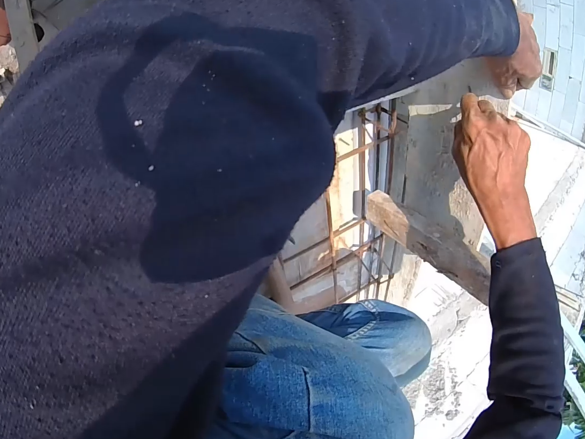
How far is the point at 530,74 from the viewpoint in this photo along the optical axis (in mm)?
241

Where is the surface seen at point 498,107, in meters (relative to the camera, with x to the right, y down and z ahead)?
(0.254, -0.132, 0.328)

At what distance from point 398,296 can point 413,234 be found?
1.397 feet

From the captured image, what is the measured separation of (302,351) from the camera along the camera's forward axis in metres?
0.188

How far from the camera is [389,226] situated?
1.910 feet

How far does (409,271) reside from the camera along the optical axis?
32.01 inches

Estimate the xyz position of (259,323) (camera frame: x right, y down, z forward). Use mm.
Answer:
(-21, 70, 216)

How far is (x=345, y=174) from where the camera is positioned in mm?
675

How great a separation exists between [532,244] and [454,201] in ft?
0.670

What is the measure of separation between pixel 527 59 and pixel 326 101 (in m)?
0.266

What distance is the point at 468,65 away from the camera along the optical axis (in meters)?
0.340

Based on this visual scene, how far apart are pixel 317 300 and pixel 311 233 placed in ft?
0.714

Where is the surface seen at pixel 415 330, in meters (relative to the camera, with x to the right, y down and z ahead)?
(0.159, 0.142, 0.387)

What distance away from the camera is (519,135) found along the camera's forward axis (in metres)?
0.264

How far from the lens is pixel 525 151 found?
0.269m

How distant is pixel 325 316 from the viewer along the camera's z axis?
0.475 m

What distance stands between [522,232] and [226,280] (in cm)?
31.9
